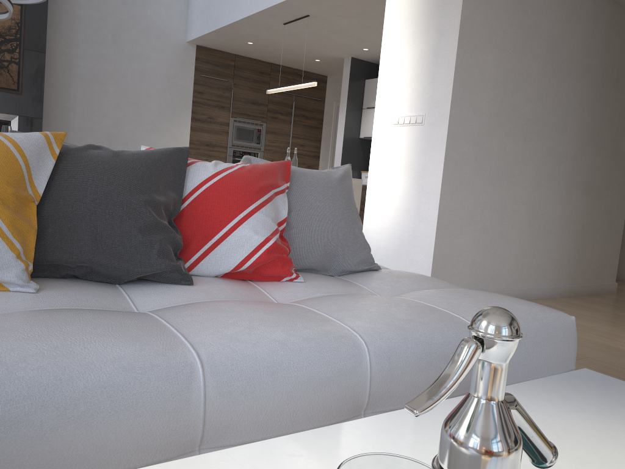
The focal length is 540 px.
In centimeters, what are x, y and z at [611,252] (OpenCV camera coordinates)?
(276, 17, 501)

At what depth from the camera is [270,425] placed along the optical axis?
1.10m

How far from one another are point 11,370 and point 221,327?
42 centimetres

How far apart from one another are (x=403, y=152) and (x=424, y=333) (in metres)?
2.67

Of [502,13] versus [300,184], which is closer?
[300,184]

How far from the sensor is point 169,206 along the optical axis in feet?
5.34

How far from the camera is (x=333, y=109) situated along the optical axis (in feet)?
29.1

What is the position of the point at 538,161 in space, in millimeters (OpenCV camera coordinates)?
(1740, -563, 4176)

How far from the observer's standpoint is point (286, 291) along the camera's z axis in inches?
65.8

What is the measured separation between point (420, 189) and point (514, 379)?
2298 mm

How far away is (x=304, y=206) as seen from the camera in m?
1.96

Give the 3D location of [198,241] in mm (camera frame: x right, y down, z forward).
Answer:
(-350, 21, 1655)

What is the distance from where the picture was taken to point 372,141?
4.17 m

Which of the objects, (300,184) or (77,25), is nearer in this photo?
(300,184)

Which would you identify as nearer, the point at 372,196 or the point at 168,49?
the point at 372,196

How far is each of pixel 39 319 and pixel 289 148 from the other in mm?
4818

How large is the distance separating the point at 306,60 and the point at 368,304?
6805 mm

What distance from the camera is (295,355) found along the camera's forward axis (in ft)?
3.76

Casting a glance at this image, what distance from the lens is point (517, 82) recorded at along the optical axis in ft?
12.8

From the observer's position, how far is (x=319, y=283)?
1787 mm

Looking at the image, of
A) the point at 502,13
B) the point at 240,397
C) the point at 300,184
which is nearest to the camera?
the point at 240,397

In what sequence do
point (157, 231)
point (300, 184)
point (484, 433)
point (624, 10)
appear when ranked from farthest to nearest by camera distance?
point (624, 10), point (300, 184), point (157, 231), point (484, 433)

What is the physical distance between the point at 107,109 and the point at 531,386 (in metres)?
6.91
